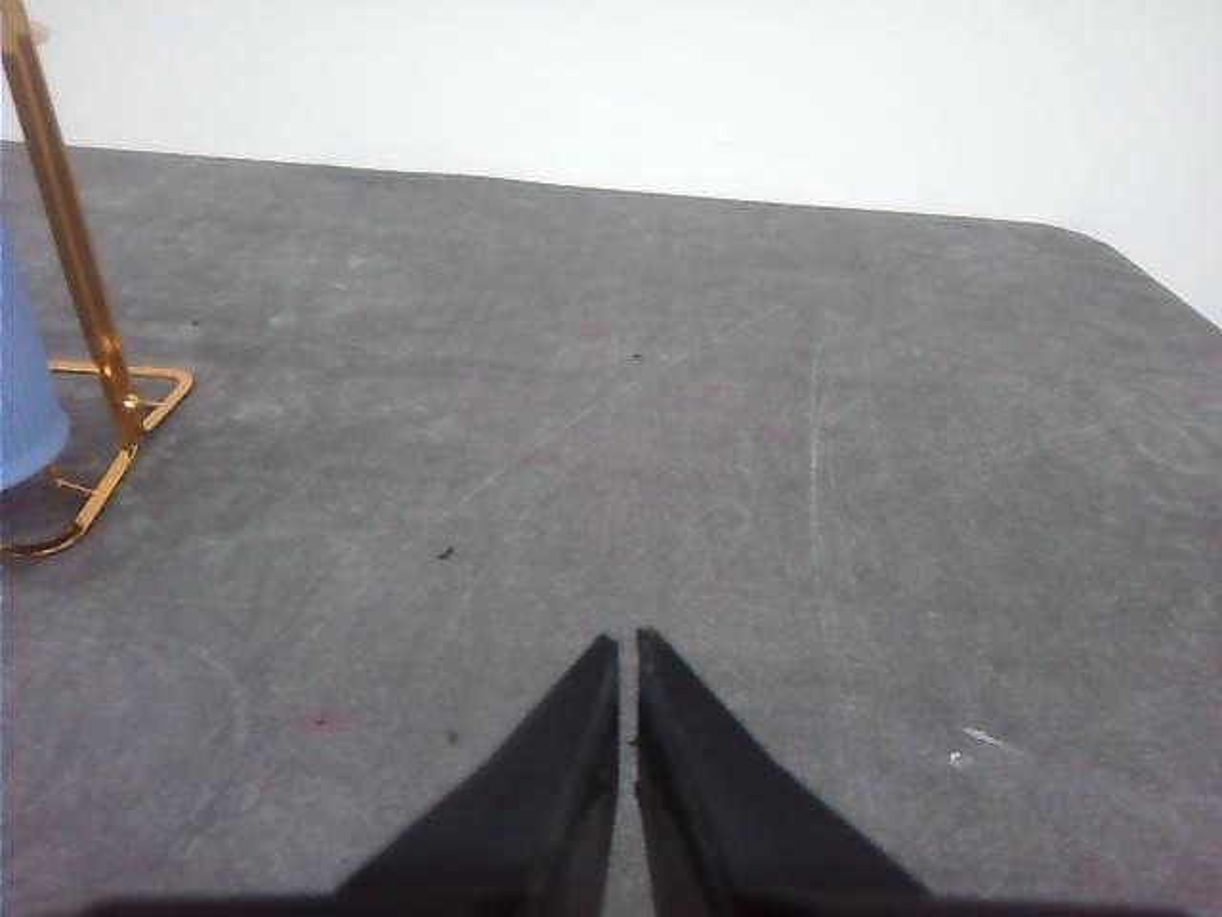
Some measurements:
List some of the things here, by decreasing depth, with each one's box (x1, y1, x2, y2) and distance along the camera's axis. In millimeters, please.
copper metal stand: [0, 0, 193, 558], 341 mm
blue cup: [0, 218, 69, 489], 267 mm

